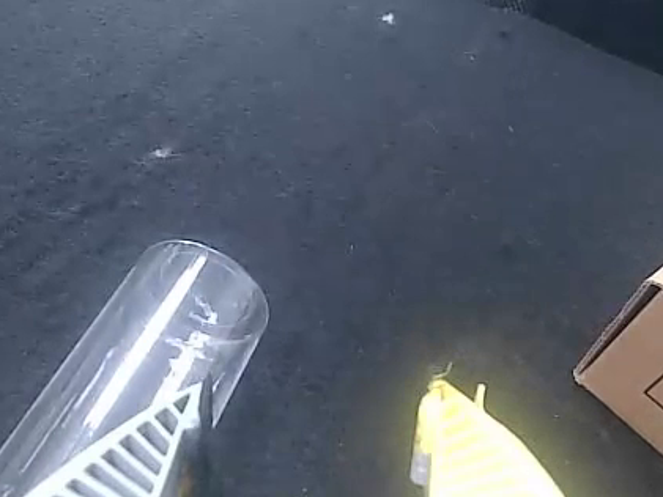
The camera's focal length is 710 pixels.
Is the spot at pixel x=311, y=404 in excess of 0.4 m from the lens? No.
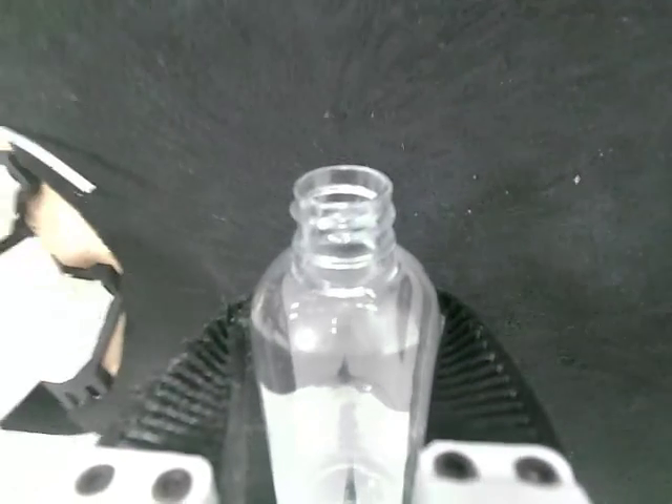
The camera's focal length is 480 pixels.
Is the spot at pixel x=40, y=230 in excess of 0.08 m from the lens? Yes.
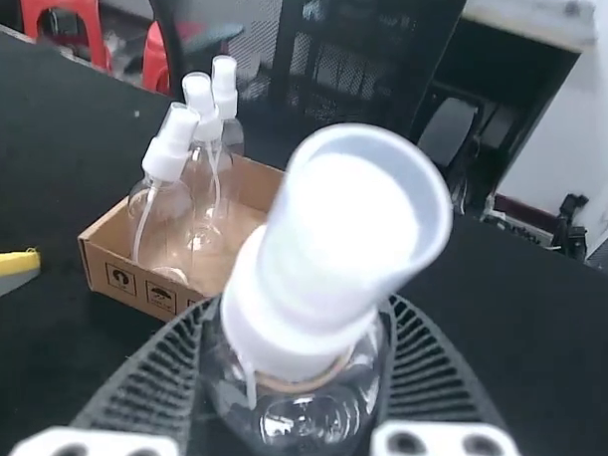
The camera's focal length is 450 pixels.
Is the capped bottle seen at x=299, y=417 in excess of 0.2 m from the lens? No.
